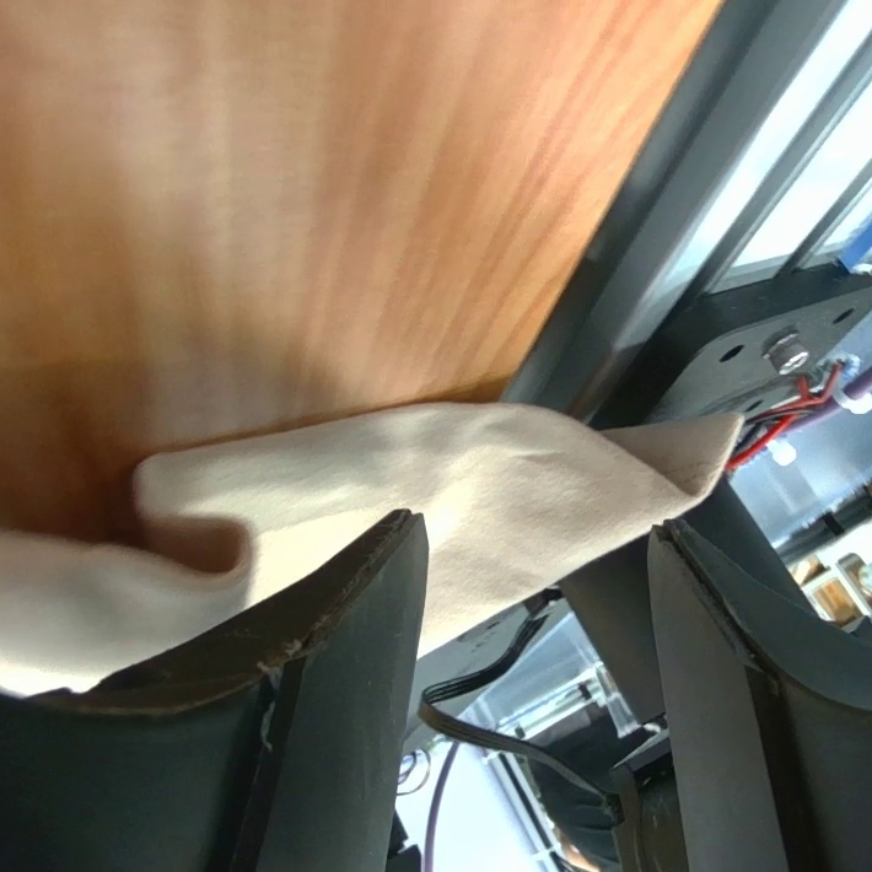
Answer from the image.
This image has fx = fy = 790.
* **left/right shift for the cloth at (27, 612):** left 5 cm
